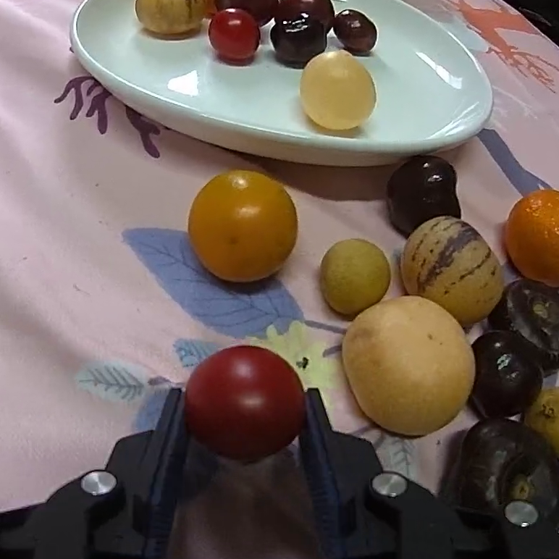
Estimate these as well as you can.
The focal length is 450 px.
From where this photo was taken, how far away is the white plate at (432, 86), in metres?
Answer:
0.250 metres
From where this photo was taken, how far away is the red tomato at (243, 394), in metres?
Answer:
0.104 metres
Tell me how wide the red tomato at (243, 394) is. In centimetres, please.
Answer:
3.0 centimetres
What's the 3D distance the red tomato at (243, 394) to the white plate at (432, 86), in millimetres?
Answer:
247 millimetres
